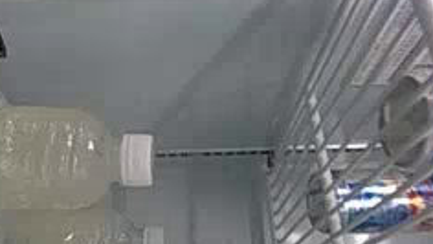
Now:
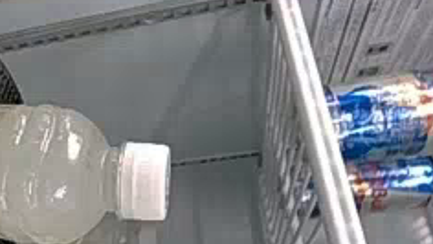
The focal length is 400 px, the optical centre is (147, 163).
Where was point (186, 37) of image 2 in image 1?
out of view
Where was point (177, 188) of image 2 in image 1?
[172, 181]
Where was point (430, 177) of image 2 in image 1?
out of view
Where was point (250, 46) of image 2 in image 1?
[308, 20]
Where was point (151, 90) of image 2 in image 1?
[174, 61]
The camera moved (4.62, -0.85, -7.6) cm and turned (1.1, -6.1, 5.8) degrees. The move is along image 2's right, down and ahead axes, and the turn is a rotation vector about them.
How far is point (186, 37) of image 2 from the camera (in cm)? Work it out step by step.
Match in image 1: out of view, so can't triangulate
Estimated depth ≈ 34.5 cm
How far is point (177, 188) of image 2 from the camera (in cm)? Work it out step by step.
Match in image 1: (172, 181)
Lens distortion: small
Without the rotation = (172, 181) rotated by (-1.1, 6.1, -5.8) degrees = (217, 184)
Parallax in x = 217 - 177 = 40 px
Pixels from centre = 217 - 147 = 70 px
Depth = (focal length × move right - pixels from centre × move ahead) / parallax = (400 × 4.62 - 70 × (-7.6)) / 40 = (1848 - (-532)) / 40 = 2380 / 40 = 59.5 cm
